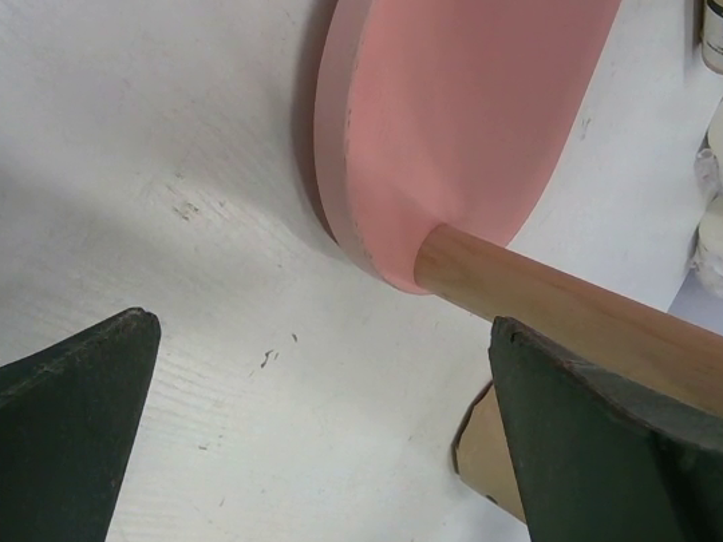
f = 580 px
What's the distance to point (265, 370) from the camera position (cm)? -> 24.9 cm
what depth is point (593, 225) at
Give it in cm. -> 49.4 cm
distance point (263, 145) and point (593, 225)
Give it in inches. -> 14.6 in
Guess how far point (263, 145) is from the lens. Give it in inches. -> 8.0 in
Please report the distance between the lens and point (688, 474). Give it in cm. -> 6.5 cm
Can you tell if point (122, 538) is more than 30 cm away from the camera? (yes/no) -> no
